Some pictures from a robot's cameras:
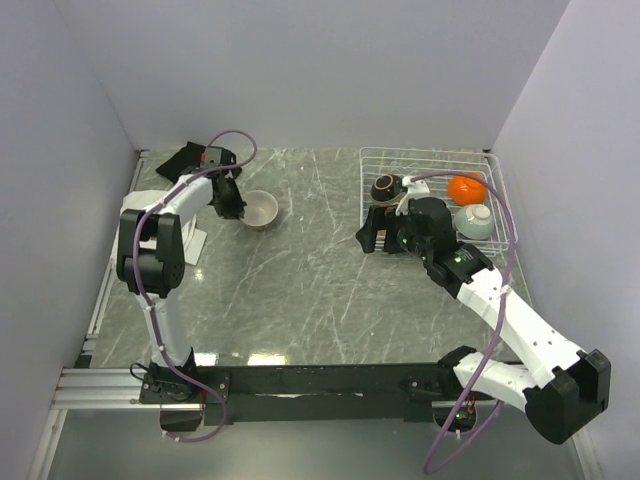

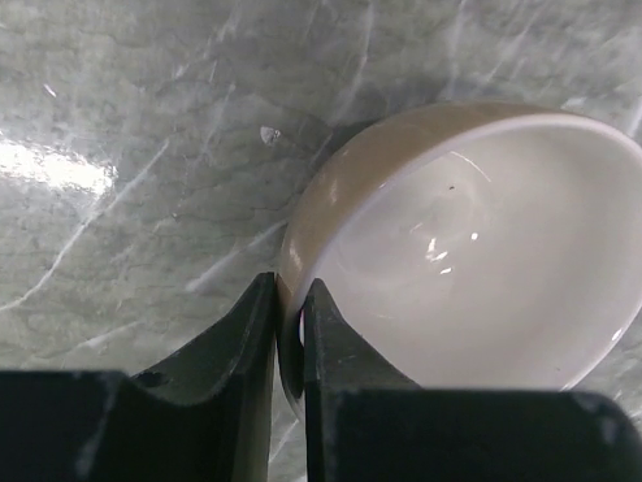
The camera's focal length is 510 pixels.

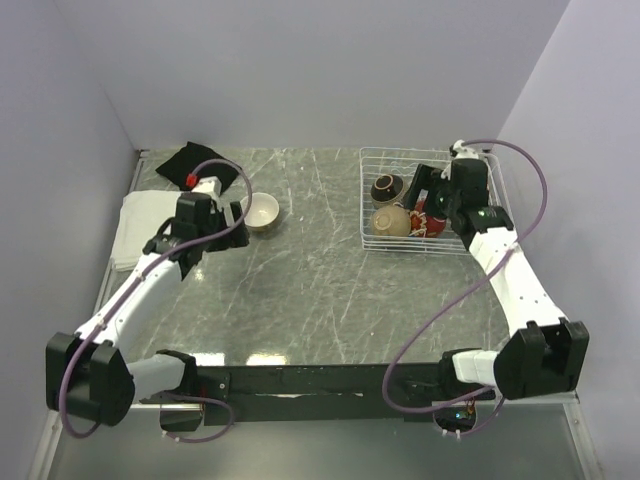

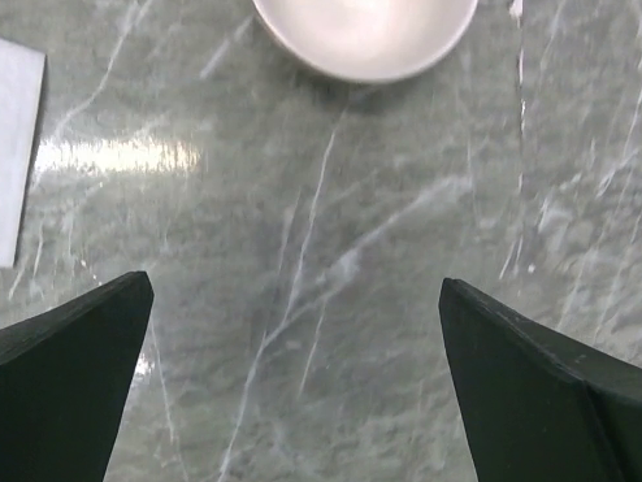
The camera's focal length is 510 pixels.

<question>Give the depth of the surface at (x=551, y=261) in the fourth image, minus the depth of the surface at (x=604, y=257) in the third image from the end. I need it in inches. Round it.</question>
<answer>7 inches</answer>
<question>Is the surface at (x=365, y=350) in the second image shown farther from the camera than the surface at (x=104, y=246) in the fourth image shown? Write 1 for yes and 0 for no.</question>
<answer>0</answer>
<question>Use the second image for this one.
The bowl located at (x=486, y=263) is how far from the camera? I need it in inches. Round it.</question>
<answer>~7 inches</answer>
